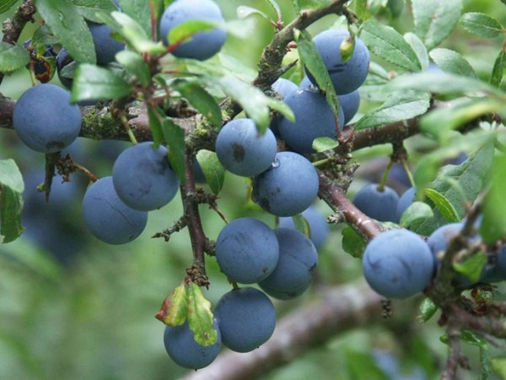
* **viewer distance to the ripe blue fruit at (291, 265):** 23 cm.
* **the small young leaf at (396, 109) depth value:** 23 cm.
